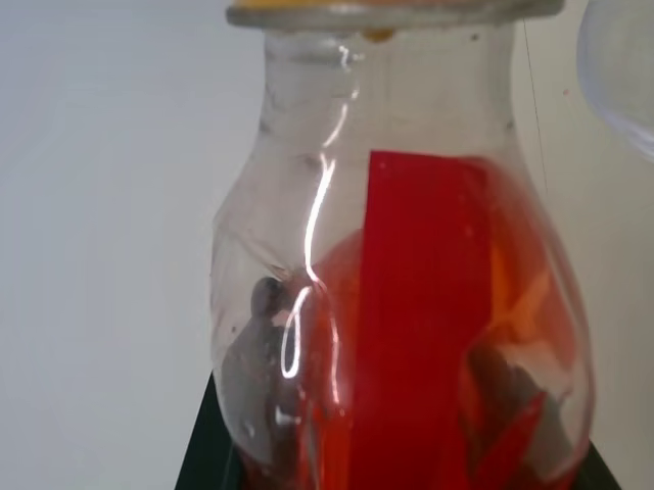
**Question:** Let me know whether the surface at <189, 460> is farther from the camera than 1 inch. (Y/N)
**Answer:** Y

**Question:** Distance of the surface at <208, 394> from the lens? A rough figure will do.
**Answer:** 3 inches

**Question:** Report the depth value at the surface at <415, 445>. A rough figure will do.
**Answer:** 2 inches

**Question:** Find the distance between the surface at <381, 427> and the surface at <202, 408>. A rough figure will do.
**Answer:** 1 inch

